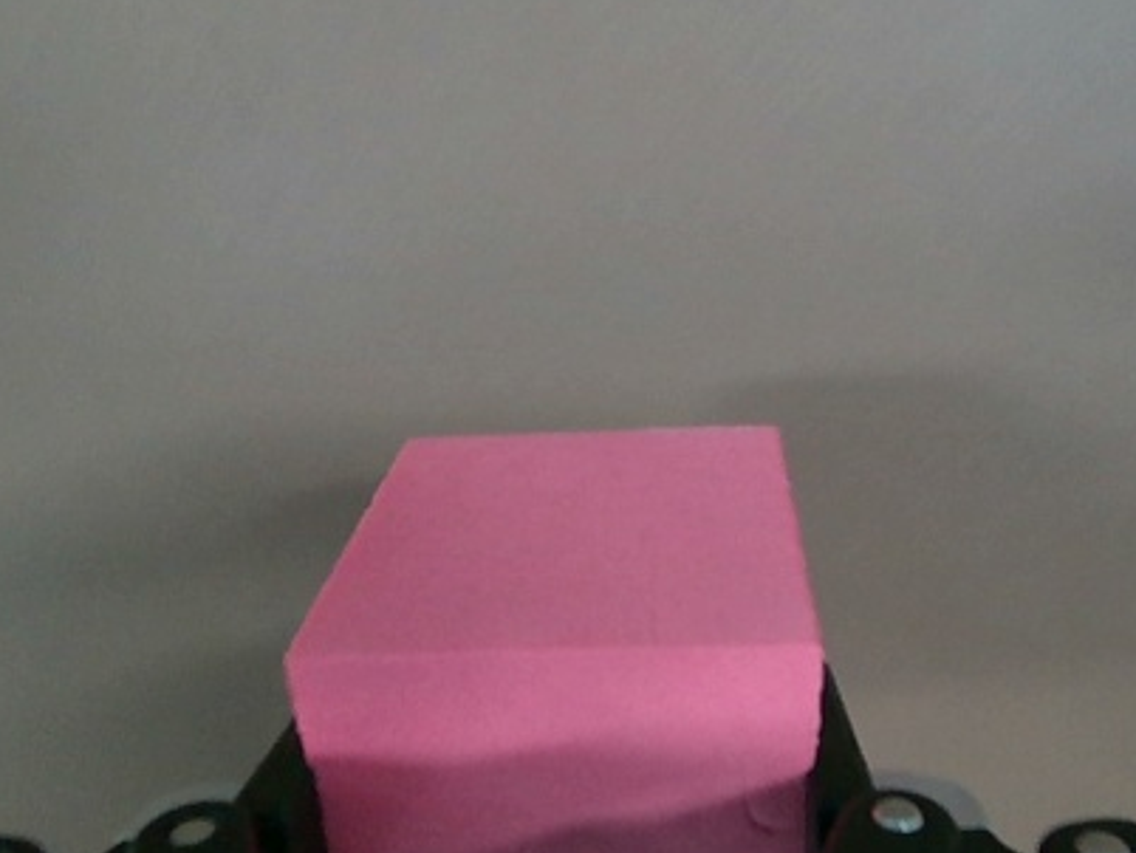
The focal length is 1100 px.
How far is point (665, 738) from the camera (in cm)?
11.9
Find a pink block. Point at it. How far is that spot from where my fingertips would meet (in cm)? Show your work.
Where the fingertips would meet: at (579, 704), depth ≈ 16.4 cm
Pink block: at (552, 662), depth ≈ 11.7 cm
Forward = object depth - fingertip depth = 11.7 - 16.4 = -4.7 cm
Right of the fingertips ≈ 0.0 cm
Down from the fingertips ≈ -2.2 cm
Total distance = √(forward² + right² + down²) = √((-4.7)² + 0.0² + (-2.2)²) = 5.2 cm
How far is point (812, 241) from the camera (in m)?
0.255
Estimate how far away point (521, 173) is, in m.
0.258
